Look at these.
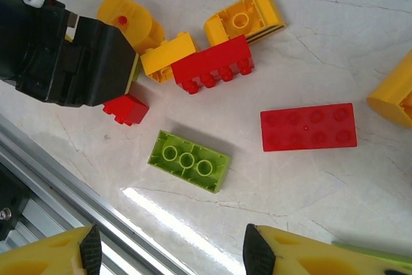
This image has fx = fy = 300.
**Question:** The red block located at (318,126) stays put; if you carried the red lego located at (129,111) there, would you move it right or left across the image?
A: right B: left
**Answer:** A

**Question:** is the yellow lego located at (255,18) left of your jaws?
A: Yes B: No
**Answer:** B

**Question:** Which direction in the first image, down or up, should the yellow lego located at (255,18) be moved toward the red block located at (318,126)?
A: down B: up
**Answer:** A

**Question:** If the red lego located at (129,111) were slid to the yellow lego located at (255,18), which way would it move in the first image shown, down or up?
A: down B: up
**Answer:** B

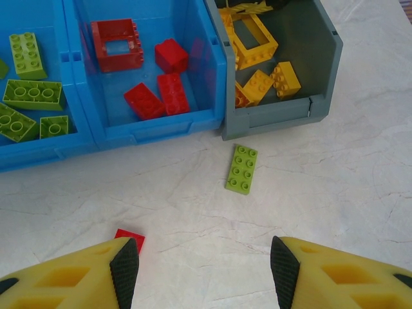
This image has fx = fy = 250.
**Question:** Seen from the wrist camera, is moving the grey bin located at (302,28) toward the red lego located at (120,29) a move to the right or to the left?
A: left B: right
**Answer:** A

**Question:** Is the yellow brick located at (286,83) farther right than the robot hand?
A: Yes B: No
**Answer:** A

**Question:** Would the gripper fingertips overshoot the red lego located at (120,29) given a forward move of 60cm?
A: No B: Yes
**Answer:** B

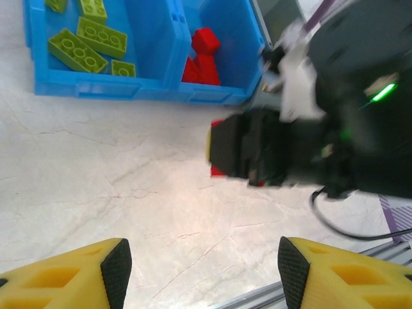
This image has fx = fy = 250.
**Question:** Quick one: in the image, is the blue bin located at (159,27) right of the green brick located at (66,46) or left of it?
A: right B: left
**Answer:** A

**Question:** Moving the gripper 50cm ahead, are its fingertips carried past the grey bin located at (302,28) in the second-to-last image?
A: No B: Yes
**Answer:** B

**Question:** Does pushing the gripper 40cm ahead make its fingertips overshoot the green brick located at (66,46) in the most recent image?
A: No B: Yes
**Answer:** B

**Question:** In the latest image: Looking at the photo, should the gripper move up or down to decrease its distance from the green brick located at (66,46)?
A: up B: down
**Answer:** A

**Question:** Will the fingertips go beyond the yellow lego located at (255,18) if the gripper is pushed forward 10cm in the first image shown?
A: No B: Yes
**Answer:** A

